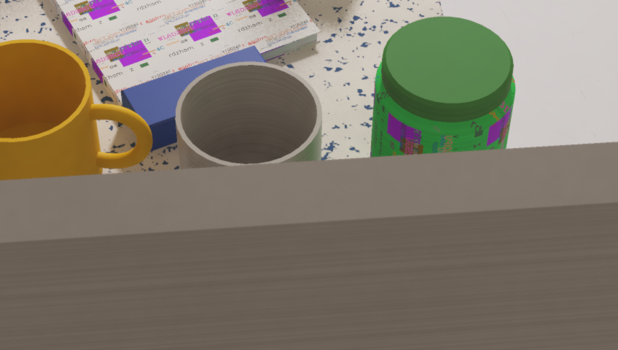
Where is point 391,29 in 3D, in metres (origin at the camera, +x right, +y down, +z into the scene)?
(0.059, -0.104, 1.047)

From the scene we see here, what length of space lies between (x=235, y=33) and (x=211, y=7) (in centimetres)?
3.3

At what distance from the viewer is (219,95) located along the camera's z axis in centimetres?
91.4

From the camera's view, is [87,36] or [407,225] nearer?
[407,225]

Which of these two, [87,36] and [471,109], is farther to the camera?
[87,36]

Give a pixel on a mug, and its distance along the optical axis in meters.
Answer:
(47, 101), 0.962 meters

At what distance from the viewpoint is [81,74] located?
912 millimetres

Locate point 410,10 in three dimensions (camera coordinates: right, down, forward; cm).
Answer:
(7.4, -11.9, 106.0)

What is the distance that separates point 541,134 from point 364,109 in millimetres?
917

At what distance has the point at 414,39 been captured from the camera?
826 mm

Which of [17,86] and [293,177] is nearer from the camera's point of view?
[293,177]

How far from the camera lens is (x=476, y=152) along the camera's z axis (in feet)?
1.220

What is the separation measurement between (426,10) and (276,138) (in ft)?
0.601

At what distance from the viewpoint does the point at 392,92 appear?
809mm

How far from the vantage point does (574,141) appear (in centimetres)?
186.6

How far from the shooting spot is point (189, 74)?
3.213ft

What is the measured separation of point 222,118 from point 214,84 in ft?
0.107

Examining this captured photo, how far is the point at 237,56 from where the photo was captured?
99.1 cm
